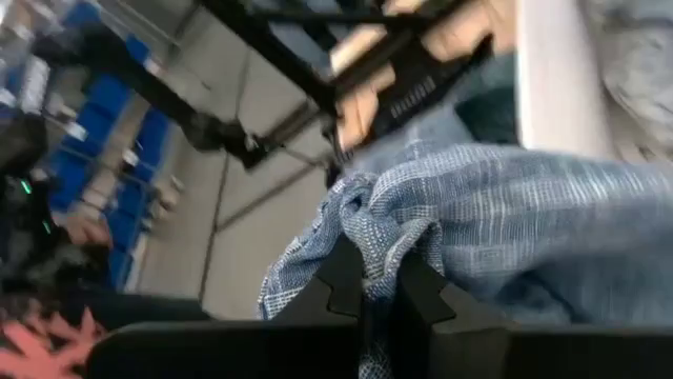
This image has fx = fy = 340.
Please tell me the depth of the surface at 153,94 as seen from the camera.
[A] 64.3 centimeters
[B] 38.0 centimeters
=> [A]
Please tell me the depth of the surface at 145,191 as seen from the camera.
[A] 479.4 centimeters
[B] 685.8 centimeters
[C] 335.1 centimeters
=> [C]
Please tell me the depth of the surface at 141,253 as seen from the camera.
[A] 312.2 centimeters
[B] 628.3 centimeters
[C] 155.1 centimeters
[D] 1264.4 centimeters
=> [A]
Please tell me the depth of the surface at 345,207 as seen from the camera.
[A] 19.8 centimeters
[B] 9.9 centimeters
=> [B]
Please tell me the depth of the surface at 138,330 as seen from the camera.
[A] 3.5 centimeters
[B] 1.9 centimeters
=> [A]
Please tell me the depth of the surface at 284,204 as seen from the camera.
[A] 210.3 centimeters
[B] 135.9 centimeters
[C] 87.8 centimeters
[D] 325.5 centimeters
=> [A]
